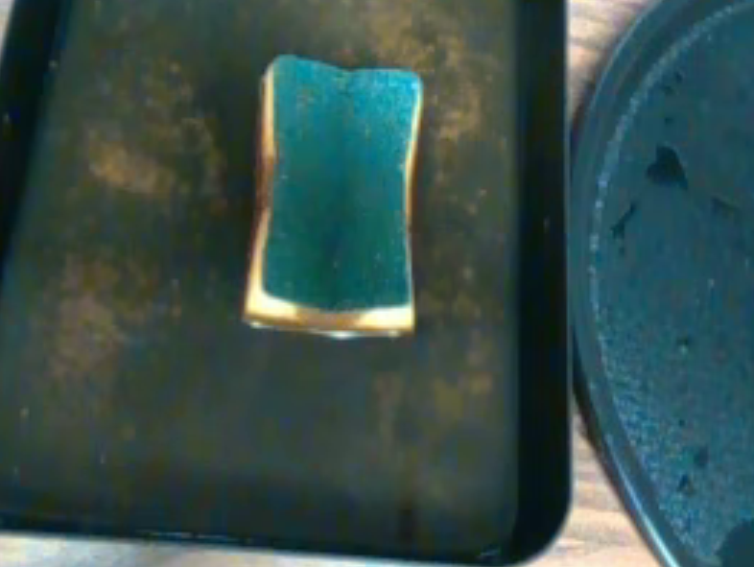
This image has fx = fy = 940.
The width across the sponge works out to 0.05 meters.
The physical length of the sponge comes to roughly 0.09 meters.
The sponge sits 0.31 meters from the camera.
